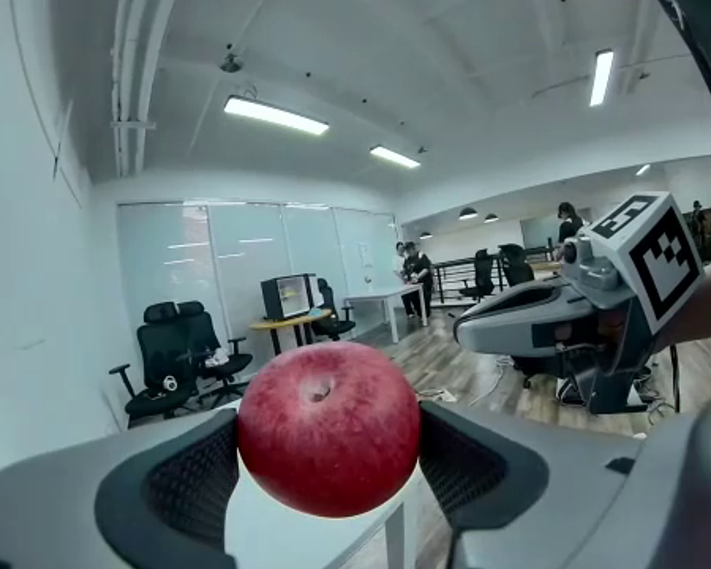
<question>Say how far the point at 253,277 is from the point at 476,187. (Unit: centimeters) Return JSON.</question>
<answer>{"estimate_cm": 417.0}</answer>
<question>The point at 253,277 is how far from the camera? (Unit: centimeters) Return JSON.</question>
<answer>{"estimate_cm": 283.0}</answer>
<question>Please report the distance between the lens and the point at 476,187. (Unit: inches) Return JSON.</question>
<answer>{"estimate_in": 163.5}</answer>
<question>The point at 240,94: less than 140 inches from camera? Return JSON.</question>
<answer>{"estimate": true}</answer>
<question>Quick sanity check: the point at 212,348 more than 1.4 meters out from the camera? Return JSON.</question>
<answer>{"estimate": true}</answer>
